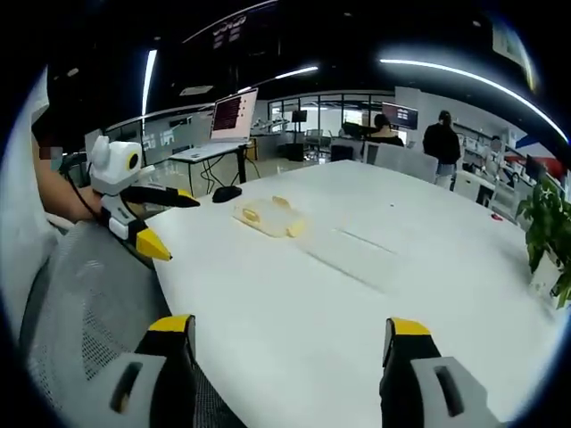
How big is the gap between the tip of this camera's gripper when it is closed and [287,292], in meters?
0.131

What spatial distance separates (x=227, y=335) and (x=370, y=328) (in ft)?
0.577

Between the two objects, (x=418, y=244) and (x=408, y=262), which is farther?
(x=418, y=244)

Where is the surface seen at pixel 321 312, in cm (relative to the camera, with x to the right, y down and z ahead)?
(4.4, 10.8, 22.2)

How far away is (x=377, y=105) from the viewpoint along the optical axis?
13.748 ft

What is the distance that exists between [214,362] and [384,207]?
0.540m

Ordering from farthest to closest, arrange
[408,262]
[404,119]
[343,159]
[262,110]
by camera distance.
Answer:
[262,110], [343,159], [404,119], [408,262]

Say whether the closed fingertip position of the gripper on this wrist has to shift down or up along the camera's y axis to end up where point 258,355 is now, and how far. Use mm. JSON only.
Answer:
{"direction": "down", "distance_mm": 85}

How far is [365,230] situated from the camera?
38.9 centimetres

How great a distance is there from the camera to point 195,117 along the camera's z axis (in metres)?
4.356

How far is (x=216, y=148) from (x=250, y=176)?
301.6cm

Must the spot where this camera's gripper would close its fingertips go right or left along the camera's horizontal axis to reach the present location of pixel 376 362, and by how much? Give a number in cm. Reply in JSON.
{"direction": "right", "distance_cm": 8.8}

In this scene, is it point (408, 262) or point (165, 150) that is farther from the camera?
point (165, 150)

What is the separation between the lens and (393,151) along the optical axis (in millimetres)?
1060

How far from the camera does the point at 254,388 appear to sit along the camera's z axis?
0.136 meters

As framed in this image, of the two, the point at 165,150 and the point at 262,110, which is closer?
the point at 165,150

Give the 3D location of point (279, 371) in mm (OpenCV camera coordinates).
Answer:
(-8, 149, 155)

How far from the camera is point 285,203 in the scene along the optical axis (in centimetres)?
46.6

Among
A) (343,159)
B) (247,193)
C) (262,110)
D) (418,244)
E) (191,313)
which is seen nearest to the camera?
(191,313)

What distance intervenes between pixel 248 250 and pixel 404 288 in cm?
27.8

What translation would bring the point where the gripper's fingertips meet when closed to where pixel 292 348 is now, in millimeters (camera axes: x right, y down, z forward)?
(-6, 79, 53)

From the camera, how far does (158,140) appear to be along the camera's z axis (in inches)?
156.20

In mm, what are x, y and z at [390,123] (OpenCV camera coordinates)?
(1130, -1159, 1605)

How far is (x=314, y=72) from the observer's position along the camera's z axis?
3884 millimetres

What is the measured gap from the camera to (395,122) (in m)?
2.252

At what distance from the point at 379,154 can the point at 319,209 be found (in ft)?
3.195

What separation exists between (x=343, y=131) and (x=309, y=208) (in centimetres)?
472.4
